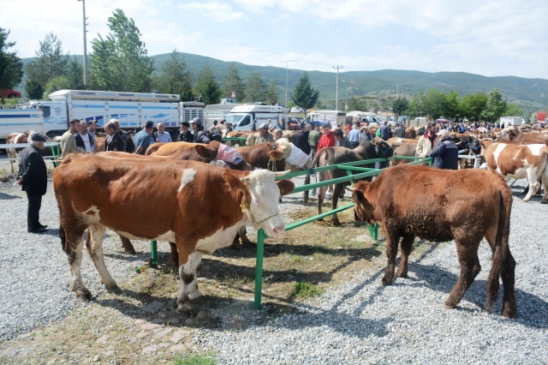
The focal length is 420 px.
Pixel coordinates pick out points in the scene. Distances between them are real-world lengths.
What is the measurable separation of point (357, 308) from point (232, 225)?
180 cm

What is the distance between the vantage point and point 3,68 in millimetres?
35781

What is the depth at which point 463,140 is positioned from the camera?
1773 cm

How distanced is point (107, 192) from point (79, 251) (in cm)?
100

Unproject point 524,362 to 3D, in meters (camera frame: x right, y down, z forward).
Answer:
(2.37, 1.70, 3.95)

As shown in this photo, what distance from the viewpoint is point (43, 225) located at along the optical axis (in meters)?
8.52

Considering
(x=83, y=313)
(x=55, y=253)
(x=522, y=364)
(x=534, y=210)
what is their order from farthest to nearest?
(x=534, y=210)
(x=55, y=253)
(x=83, y=313)
(x=522, y=364)

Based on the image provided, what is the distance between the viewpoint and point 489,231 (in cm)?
527

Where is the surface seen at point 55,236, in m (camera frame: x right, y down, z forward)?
(-4.19, 1.04, 7.99)

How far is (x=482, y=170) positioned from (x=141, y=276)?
491 centimetres

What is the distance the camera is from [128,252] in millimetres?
7082

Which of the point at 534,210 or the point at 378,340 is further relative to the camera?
the point at 534,210

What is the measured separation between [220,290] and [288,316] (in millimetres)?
1208

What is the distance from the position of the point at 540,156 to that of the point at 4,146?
16907mm

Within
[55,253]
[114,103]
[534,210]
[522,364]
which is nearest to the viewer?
[522,364]

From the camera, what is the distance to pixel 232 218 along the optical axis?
4.98m

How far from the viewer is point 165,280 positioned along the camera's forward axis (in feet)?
19.4

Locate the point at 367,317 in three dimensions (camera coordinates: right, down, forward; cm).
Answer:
(108, 155, 479)

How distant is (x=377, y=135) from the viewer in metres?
21.6

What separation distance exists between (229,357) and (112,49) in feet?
202

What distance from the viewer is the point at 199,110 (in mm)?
31688

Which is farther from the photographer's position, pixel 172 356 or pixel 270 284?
pixel 270 284

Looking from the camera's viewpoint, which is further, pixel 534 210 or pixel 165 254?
pixel 534 210
